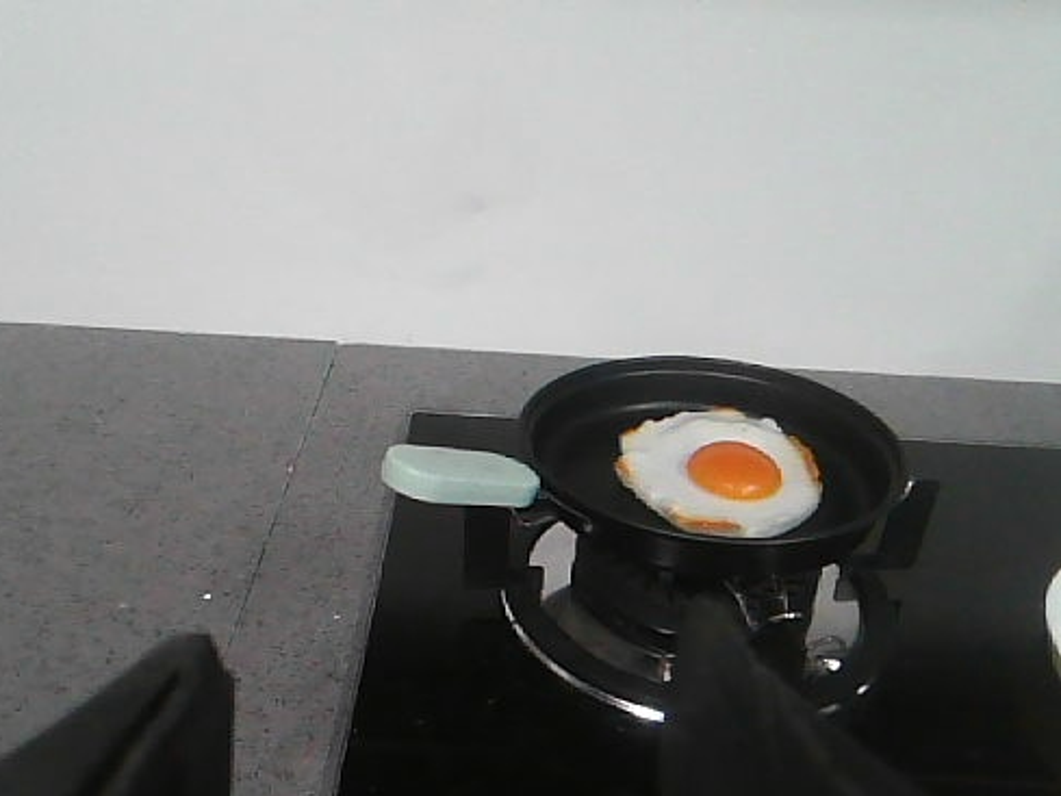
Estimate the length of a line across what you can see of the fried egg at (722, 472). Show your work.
True span ≈ 8.9 cm
Endpoints: (617, 472), (819, 472)
Span in pixels = 819 − 617 = 202 px
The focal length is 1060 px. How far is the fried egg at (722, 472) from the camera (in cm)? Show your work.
Depth = focal length × true span / span in pixels = 1060 × 8.9 / 202 = 46.7 cm
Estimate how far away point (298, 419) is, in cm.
64.9
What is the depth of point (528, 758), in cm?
41.9
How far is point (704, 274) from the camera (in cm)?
70.5
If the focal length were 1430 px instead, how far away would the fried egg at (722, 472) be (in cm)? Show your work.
Depth = focal length × true span / span in pixels = 1430 × 8.9 / 202 = 63.0 cm
